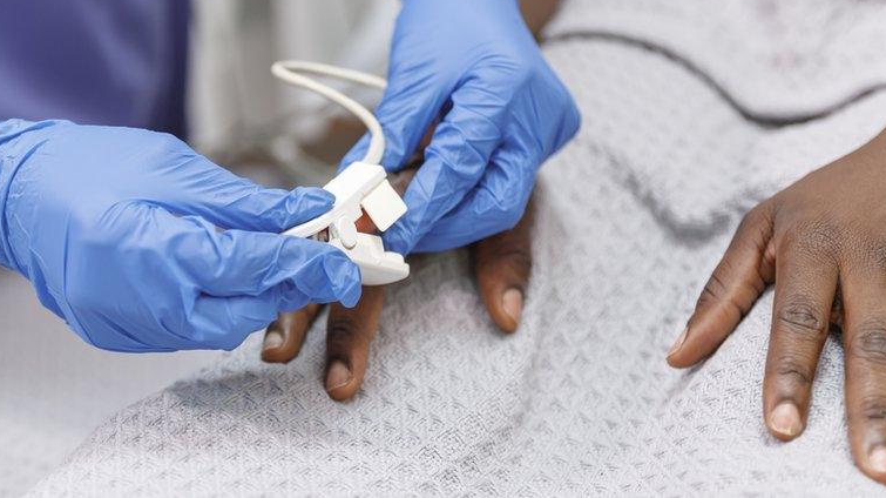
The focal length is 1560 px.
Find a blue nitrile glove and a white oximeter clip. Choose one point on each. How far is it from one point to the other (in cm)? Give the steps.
Blue nitrile glove: at (146, 236), depth ≈ 64.4 cm
White oximeter clip: at (346, 215), depth ≈ 68.8 cm
Offset across the image ≈ 8.2 cm
Depth offset = 68.8 - 64.4 = 4.4 cm
Total distance = √(offset across the image² + depth offset²) = √(8.2² + 4.4²) = 9.3 cm
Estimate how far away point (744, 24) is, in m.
0.92
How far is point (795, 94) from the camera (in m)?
0.86
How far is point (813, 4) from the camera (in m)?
0.91
